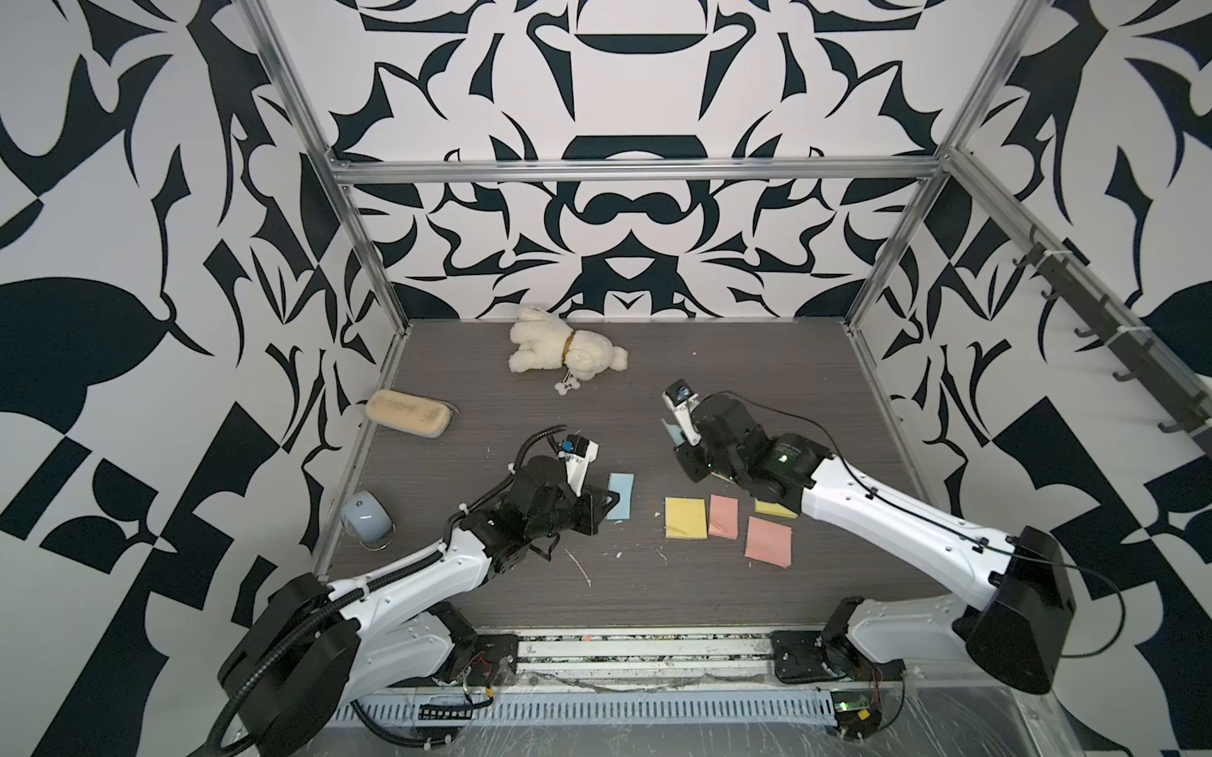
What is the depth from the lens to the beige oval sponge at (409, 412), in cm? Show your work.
Opposite edges: (367, 400), (451, 424)
True size ~ 19.2 cm
Size in the image = sqrt((451 - 367)**2 + (424 - 400)**2) = 87 px
Focal length ~ 480 px
Depth = focal length * true size / size in the image = 480 * 19.2 / 87 = 105.9 cm
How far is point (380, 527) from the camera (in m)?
0.825
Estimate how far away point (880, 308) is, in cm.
117.4
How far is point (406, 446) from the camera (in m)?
1.009
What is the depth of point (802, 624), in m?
0.794
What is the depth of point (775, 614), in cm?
80.1
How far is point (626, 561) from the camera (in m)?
0.855
